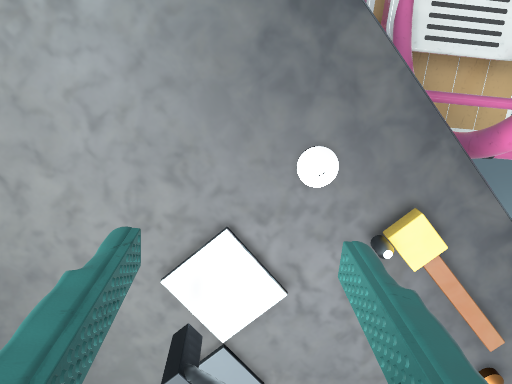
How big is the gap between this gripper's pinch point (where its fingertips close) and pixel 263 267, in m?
0.390

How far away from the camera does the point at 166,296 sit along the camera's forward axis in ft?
1.871

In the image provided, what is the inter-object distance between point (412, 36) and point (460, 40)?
0.131 m

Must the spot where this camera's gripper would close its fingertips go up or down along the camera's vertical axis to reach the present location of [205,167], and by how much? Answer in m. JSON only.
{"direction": "up", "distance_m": 0.056}

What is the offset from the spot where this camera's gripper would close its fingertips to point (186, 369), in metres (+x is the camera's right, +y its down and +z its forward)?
(-0.069, 0.164, 0.268)

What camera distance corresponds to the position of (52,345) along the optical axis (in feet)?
0.301

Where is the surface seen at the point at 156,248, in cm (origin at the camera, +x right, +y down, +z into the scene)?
(-13.4, 7.6, 54.9)

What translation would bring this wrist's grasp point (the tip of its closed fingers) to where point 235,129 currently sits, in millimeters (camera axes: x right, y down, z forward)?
(-20, -103, 341)

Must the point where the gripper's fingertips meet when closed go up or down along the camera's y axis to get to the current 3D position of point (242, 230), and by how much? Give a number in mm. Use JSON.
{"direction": "down", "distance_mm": 27}

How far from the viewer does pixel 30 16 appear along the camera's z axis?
46.1cm

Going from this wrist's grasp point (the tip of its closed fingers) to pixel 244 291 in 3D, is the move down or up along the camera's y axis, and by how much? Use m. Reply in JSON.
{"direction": "down", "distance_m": 0.111}

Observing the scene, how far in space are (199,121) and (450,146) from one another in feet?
1.059

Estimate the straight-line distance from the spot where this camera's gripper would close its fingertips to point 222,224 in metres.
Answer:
0.379

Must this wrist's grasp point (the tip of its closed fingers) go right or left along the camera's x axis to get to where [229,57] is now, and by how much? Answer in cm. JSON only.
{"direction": "left", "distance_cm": 2.6}

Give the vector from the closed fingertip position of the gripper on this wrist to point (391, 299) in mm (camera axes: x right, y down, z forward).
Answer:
(47, 8, -43)

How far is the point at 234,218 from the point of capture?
21.31 inches

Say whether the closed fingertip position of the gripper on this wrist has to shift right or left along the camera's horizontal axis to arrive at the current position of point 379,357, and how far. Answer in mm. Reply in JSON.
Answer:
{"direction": "right", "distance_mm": 42}

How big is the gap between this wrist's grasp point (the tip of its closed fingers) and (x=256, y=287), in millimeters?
403

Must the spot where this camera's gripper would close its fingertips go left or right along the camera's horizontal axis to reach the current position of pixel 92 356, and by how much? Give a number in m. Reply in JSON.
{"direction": "left", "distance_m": 0.038}

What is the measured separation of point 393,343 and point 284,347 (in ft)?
1.733
